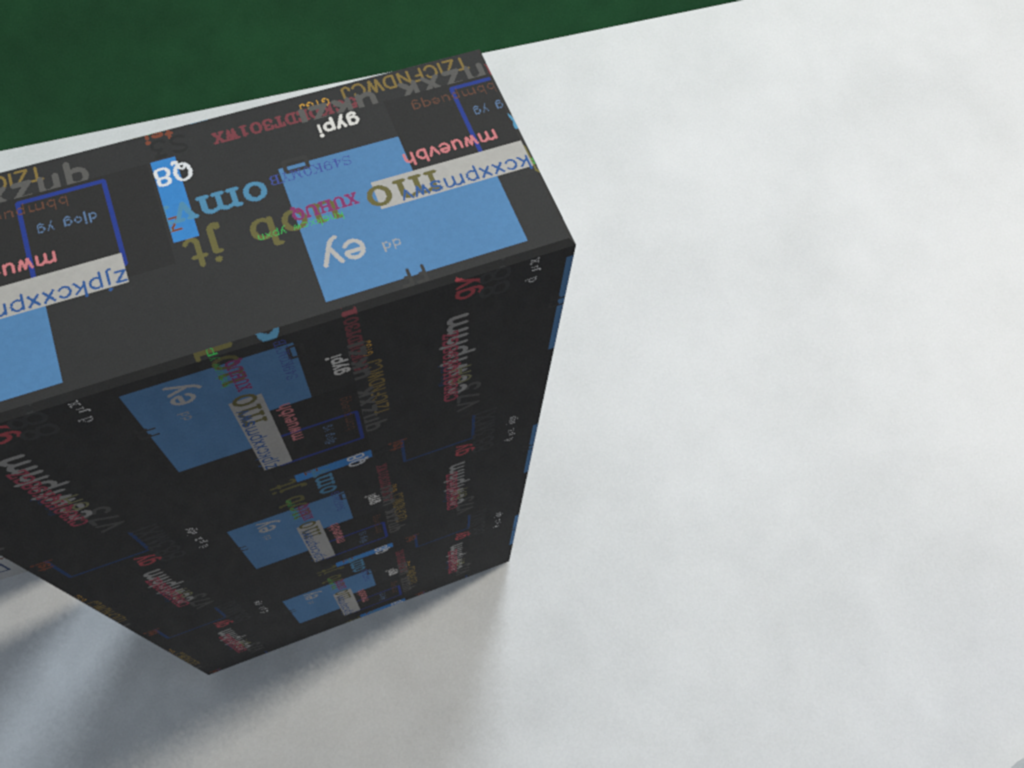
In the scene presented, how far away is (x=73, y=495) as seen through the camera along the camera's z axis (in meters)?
0.128

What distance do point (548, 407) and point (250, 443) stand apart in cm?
16.3

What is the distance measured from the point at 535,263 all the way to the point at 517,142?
1.8 centimetres

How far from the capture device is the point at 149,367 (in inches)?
4.27

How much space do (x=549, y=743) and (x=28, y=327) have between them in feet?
0.608

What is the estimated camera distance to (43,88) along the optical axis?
397mm

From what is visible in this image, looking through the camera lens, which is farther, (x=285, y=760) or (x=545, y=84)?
(x=545, y=84)

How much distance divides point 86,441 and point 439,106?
6.3 centimetres

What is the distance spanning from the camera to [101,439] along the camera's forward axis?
0.117 meters

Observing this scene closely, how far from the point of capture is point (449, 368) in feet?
0.453

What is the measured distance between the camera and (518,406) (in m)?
0.163

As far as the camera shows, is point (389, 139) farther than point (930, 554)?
No

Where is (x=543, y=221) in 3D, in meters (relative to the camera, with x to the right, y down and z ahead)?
(0.004, -0.021, 0.120)

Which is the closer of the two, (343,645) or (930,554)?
(343,645)

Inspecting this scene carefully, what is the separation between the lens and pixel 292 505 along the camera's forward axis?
0.163m

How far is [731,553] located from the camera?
0.274m

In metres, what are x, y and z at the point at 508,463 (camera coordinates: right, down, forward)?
(-0.001, 0.016, 0.188)

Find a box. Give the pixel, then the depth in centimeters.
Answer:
(278, 359), 11.7 centimeters
